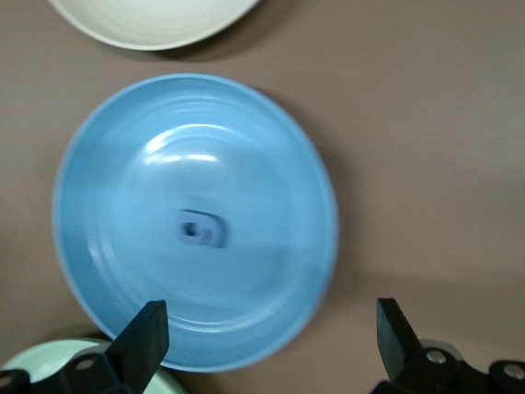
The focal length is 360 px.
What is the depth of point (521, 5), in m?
0.21
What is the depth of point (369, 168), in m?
0.23
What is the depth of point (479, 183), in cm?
22.3
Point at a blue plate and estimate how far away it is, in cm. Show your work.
Pixel: (275, 183)
Opposite edges: (67, 152), (325, 290)
Span in pixels = √((325 − 67)² + (290 − 152)²) = 293 px
Actual span ≈ 19.9 cm
Distance = focal length × actual span / span in pixels = 360 × 19.9 / 293 = 24.5 cm
